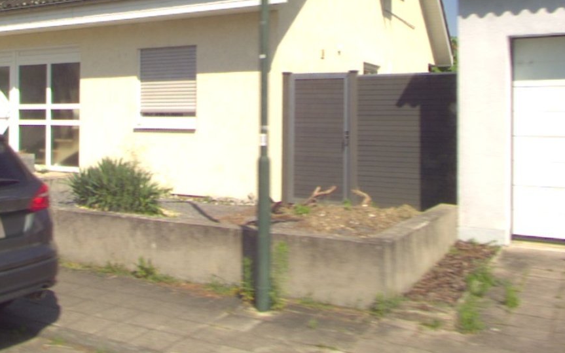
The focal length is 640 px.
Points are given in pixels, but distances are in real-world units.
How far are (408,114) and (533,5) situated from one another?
6.58ft

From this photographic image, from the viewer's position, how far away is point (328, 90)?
9097 mm

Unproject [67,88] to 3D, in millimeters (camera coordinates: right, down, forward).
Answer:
(-3921, -1525, 11243)

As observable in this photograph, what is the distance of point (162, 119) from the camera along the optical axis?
10.2 m

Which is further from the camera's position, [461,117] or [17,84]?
[17,84]

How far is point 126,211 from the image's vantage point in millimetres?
7281

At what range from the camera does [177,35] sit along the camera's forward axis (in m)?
9.90

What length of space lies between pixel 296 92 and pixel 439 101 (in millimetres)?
1992

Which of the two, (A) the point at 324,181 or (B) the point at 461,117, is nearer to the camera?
(B) the point at 461,117

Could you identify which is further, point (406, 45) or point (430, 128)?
point (406, 45)

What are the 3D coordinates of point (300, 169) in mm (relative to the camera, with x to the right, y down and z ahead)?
(233, -97, 9360)

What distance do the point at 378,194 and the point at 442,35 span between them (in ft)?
32.5

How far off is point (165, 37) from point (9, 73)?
467cm

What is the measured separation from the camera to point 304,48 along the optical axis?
10025mm

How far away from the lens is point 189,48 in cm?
989

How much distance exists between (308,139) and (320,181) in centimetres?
59

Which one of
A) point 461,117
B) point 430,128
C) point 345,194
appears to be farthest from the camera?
point 345,194

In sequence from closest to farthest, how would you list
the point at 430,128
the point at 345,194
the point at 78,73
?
the point at 430,128 → the point at 345,194 → the point at 78,73

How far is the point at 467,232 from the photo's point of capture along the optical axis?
307 inches

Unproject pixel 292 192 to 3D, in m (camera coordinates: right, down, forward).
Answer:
(0.12, 0.22, 9.39)

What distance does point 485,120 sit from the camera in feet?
25.1

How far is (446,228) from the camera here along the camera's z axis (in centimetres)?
713

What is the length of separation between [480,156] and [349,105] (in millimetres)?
1985
